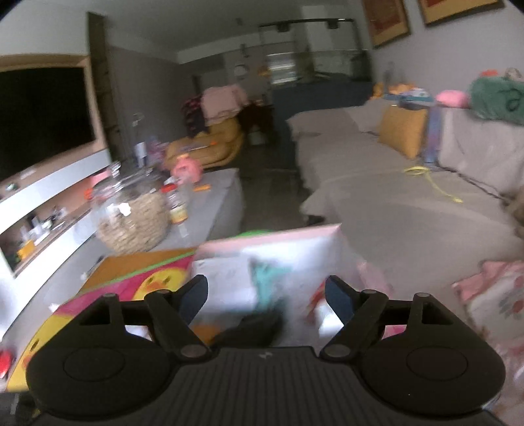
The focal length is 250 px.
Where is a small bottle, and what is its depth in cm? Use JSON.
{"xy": [175, 200], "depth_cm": 87.4}
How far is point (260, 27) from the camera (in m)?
1.875
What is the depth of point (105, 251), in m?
0.778
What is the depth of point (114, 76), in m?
2.410
